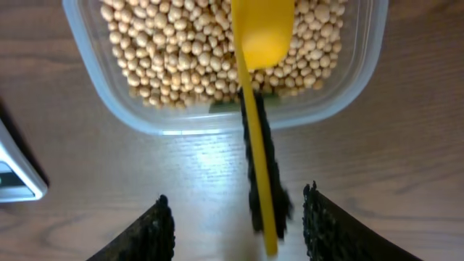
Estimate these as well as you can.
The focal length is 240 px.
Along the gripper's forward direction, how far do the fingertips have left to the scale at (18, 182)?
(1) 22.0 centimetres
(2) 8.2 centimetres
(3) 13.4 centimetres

3

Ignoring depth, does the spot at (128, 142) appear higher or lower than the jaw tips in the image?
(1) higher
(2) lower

1

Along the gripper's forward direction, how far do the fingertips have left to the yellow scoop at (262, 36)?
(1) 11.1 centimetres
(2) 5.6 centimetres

2

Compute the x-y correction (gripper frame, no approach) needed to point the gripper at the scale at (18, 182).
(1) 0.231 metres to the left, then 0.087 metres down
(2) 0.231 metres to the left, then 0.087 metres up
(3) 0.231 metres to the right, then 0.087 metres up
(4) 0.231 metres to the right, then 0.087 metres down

1

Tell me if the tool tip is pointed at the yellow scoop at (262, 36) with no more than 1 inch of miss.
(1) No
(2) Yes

1

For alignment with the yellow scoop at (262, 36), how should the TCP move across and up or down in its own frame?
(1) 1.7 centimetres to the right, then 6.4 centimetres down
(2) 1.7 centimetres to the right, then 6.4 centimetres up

2

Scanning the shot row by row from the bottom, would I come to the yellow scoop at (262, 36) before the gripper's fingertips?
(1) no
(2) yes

1

